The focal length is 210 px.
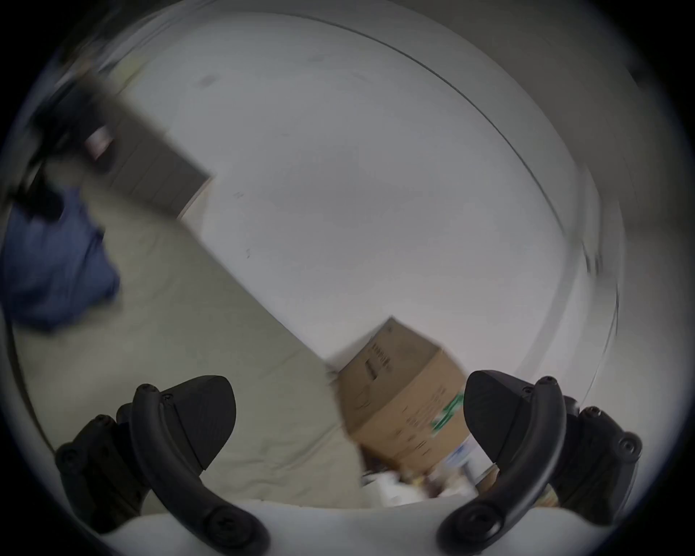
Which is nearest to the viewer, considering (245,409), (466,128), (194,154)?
(245,409)

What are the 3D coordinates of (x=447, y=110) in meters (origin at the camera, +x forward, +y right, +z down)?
(1.346, 0.929, -1.563)

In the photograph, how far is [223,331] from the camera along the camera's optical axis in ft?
1.960

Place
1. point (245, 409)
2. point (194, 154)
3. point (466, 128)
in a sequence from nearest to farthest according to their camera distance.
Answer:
point (245, 409)
point (194, 154)
point (466, 128)

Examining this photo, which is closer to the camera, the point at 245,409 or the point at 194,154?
the point at 245,409

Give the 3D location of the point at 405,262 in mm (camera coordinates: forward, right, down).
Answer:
(1268, 369, -100)

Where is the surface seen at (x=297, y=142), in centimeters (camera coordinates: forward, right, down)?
(120.7, -34.7, -94.4)

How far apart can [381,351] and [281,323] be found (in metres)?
0.609

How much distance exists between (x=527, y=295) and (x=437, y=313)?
3.219ft

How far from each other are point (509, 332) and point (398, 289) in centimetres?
110.2

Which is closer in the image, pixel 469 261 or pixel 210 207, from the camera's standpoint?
pixel 210 207

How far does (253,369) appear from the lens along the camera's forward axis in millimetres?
578

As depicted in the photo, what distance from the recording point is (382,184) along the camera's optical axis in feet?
4.152

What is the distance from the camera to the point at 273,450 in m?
0.349

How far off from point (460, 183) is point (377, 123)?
2.583 feet

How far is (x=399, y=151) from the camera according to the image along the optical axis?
1.287 metres

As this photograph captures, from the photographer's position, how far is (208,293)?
0.702 meters

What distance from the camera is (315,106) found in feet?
4.014

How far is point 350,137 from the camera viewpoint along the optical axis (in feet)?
4.101

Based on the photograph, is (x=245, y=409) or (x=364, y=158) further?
(x=364, y=158)

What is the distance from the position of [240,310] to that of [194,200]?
88.3 cm

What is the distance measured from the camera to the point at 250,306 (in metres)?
0.996

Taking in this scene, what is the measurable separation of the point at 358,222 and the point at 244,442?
119.7 cm
